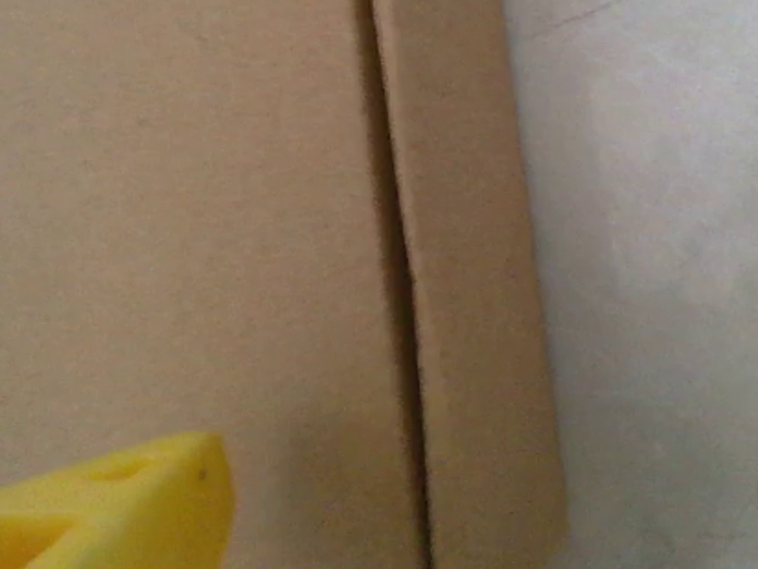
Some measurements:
wrist camera vertical offset from the gripper axis to the box seen at [216, 183]
Report lengths in inches. Number only. Use signs: + is up.
Answer: 1.0
Along the approach axis only, how far from the fingertips to the box seen at [216, 183] in inches? Number only.
Answer: 1.1
Determine the left-right offset of the box seen at [216, 183] from the fingertips. Report lengths in inches. Number only. Count right as positive.
Answer: -1.6
